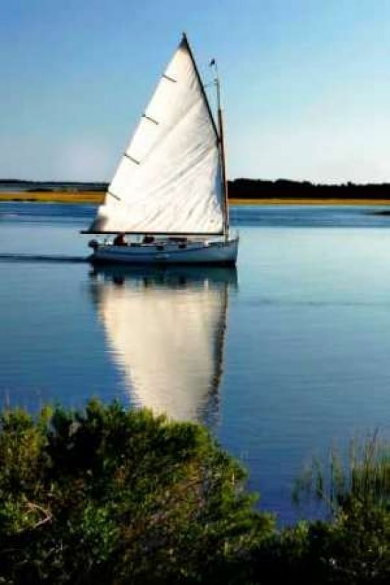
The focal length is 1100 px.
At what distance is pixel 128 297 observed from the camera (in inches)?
2112

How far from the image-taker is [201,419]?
23672mm

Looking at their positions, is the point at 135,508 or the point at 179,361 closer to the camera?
the point at 135,508

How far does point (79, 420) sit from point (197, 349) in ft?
80.8

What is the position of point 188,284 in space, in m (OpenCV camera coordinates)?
(-0.33, -0.43, 60.84)

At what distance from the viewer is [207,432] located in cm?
1144

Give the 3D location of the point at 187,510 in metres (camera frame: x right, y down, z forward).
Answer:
(-0.07, 2.08, 10.52)

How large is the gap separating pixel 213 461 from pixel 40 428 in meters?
1.80

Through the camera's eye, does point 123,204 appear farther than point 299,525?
Yes

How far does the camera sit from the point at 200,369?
1220 inches

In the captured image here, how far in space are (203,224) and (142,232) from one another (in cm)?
420

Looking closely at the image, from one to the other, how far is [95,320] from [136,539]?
3290 centimetres

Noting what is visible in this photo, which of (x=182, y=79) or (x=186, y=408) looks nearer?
(x=186, y=408)

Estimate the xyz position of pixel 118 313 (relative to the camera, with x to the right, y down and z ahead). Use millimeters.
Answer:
(-3224, 862, 46188)

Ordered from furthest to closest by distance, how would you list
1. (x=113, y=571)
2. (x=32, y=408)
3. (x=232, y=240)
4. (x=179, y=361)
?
(x=232, y=240) → (x=179, y=361) → (x=32, y=408) → (x=113, y=571)

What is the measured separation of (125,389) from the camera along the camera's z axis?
2717cm

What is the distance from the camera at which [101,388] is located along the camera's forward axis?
27.2 m

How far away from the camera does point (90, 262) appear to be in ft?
239

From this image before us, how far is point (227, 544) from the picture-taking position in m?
10.4

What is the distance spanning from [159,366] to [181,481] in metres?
20.7

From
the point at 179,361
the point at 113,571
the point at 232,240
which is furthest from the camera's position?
the point at 232,240

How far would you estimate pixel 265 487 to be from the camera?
17812 millimetres

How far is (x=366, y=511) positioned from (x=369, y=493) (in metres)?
3.19
